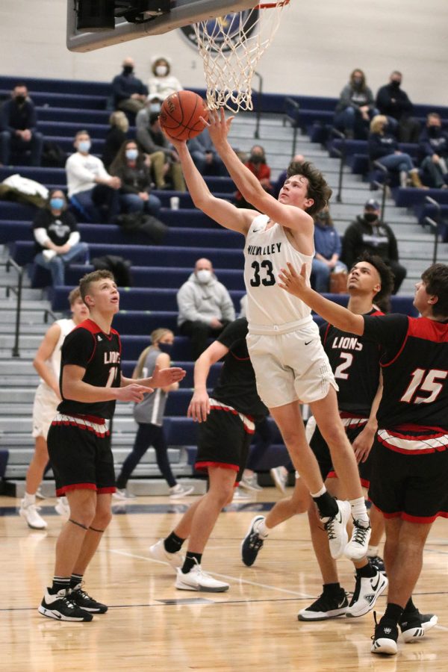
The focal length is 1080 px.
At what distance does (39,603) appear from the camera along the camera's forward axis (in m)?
6.15

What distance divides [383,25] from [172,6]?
567 inches

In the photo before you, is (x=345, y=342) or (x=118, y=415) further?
(x=118, y=415)

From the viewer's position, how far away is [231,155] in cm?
542

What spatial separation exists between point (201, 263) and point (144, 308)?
3.49ft

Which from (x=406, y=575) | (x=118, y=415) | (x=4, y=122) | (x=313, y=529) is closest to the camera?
(x=406, y=575)

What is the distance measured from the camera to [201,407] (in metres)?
6.39

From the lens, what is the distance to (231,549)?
8.37 metres

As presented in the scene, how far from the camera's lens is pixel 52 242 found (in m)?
12.8

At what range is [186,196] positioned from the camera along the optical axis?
15.4 metres

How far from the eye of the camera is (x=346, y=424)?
670 centimetres

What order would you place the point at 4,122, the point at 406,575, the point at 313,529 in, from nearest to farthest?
1. the point at 406,575
2. the point at 313,529
3. the point at 4,122

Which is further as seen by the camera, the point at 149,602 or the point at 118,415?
the point at 118,415

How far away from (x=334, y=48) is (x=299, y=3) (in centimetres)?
103

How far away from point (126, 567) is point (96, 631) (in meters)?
1.87

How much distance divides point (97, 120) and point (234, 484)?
11.1m

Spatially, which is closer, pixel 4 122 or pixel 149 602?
pixel 149 602

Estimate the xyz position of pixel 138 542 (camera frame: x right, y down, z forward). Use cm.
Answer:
(-67, 162, 848)

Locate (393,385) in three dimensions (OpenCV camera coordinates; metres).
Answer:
(0.83, 0.24, 5.28)

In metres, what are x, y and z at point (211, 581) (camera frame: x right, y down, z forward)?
(-0.08, 1.52, 6.68)

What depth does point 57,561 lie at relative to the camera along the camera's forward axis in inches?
226

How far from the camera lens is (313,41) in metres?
19.2

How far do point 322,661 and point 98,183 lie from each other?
32.4 ft
